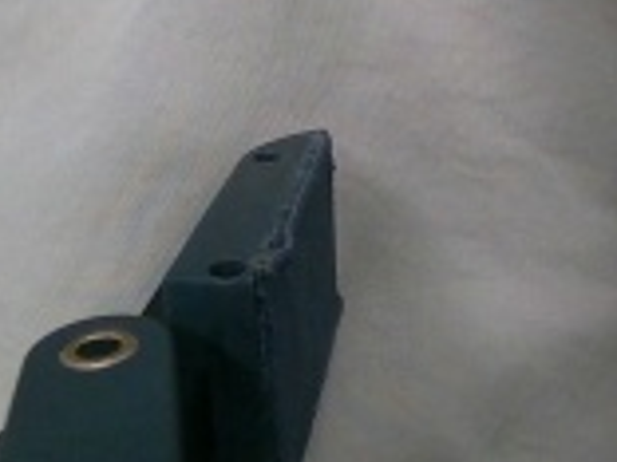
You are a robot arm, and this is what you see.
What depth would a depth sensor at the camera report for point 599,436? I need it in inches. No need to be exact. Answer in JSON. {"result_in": 5}
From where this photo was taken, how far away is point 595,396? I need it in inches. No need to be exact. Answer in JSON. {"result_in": 5}
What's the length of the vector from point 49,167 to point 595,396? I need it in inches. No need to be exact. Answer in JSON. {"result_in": 4}
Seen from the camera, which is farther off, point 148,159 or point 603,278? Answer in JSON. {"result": "point 148,159"}
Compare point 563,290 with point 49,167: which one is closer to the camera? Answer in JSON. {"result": "point 563,290"}
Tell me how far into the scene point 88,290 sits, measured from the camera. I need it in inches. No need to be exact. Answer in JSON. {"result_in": 6}
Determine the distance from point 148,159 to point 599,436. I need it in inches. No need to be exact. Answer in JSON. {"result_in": 4}
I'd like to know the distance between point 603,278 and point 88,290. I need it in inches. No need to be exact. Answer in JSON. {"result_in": 3}
